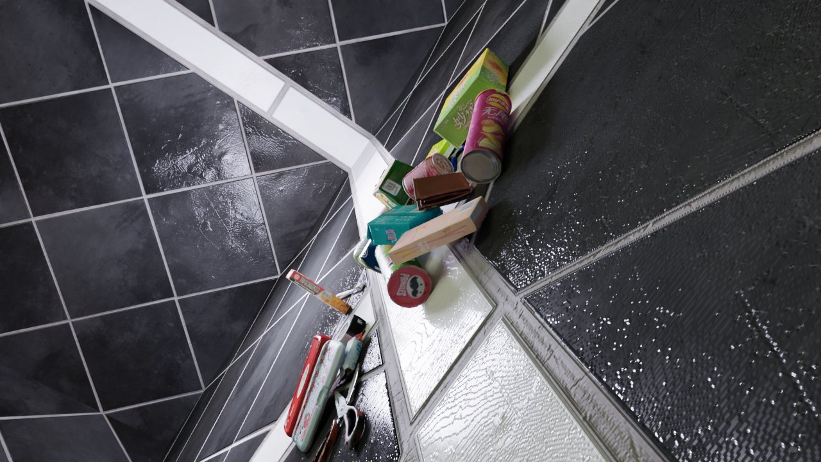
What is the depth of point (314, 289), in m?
1.373
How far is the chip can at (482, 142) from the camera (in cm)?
103.9
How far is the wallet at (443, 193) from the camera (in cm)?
108.7
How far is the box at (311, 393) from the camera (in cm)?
110.9
